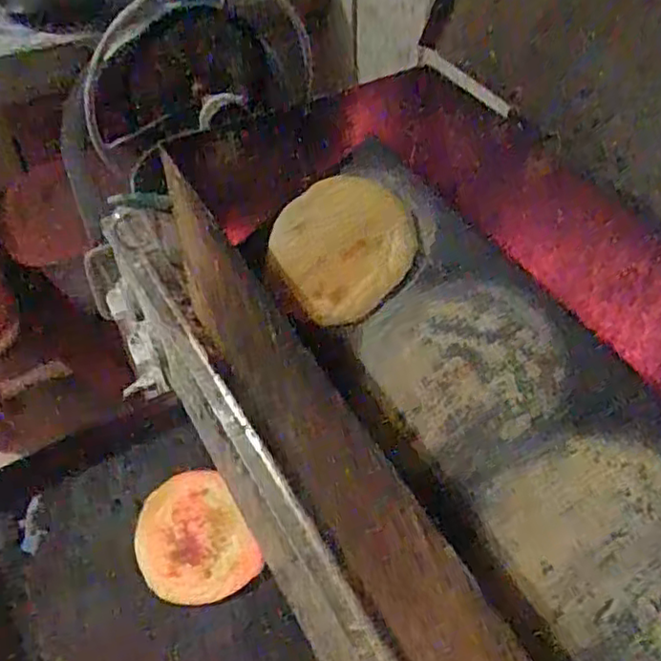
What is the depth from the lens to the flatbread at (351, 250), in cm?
54.5
